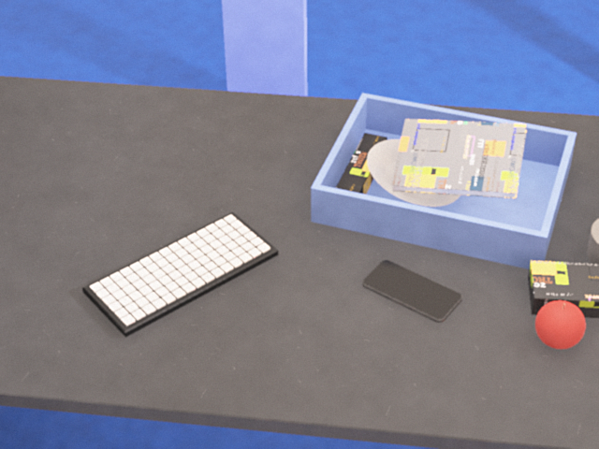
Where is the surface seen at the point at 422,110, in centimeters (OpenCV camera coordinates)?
(22.8, -21.0, 211.7)

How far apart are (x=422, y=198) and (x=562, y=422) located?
0.52 m

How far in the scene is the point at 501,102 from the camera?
3581 mm

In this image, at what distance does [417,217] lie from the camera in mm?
1900

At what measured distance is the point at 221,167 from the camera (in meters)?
2.10

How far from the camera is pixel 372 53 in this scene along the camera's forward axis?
3.80 m

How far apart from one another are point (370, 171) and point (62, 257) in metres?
0.55

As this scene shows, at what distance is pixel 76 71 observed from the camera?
12.271 ft

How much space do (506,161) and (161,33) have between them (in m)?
2.21

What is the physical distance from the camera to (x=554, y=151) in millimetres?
2075

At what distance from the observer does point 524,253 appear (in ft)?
6.14

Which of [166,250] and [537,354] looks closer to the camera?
[537,354]

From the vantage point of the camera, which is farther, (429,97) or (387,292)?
(429,97)

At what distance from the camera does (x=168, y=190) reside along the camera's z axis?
2057 millimetres

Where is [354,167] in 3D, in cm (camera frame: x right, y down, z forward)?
(9.7, -10.1, 203.5)

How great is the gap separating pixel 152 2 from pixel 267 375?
8.567 ft
